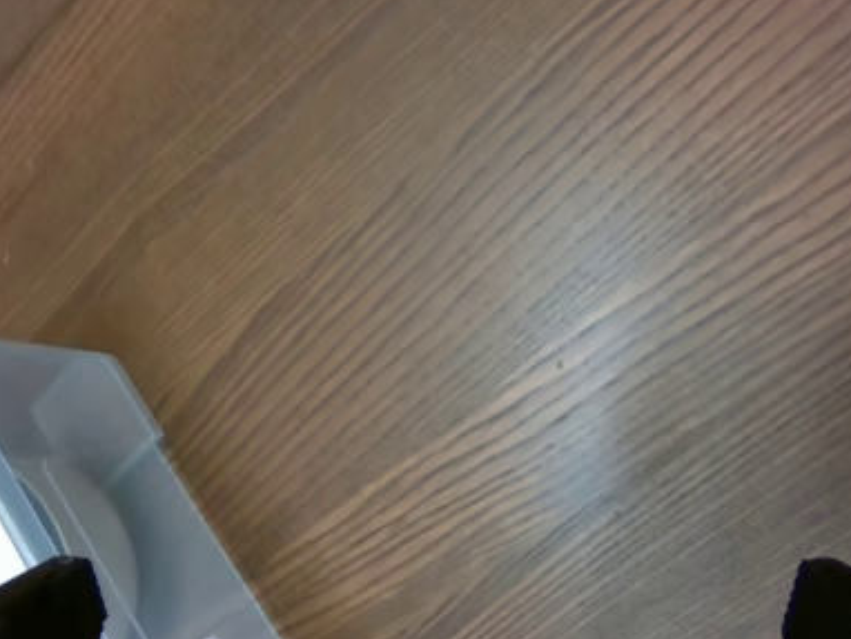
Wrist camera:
Q1. For this image, determine the depth of the container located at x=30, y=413.
A1. 378mm

Q2. How far must the arm move sideways so the gripper is aligned with the container?
A2. 214mm left

